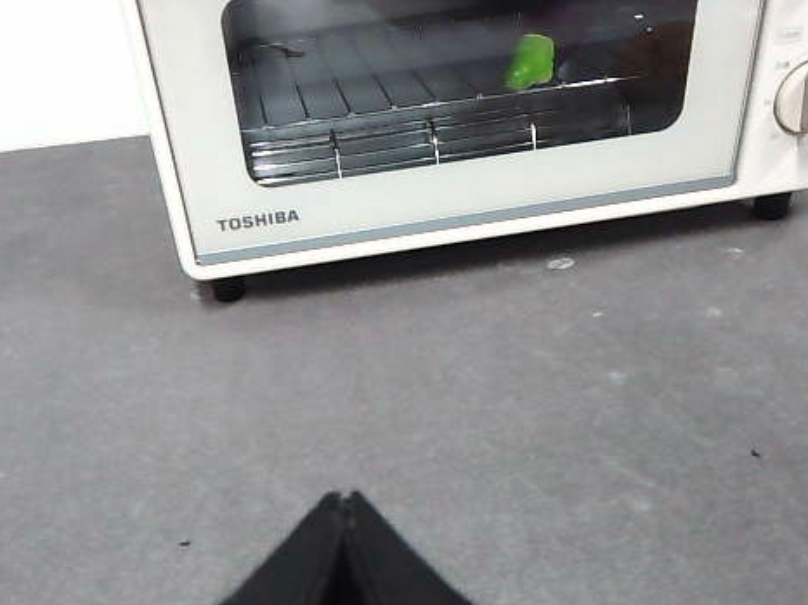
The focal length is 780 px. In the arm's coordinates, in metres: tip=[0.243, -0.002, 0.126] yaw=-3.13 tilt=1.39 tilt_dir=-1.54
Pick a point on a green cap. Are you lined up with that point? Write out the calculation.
Green cap: at (533, 61)
Where the gripper would land if lowered straight down: below the picture
Offset right in the picture ≈ 0.092 m
Offset up in the picture ≈ 0.311 m
Picture right, in the arm's axes = (cos(yaw), sin(yaw)) = (cos(-3.13), sin(-3.13)) = (-1.000, -0.012)
Picture up, in the arm's axes = (-sin(yaw), cos(yaw)) = (0.012, -1.000)
Move = offset right × picture right + offset up × picture up = 0.092 × (-1.000, -0.012) + 0.311 × (0.012, -1.000) = (-0.088, -0.312) m
Goal = tip + move = (0.243, -0.002) + (-0.088, -0.312) = (0.155, -0.314) m
Distance to move = √((-0.088)² + (-0.312)²) = 0.324 m
Lined up (within 0.02 m)? 0.324 ≥ 0.02, so no
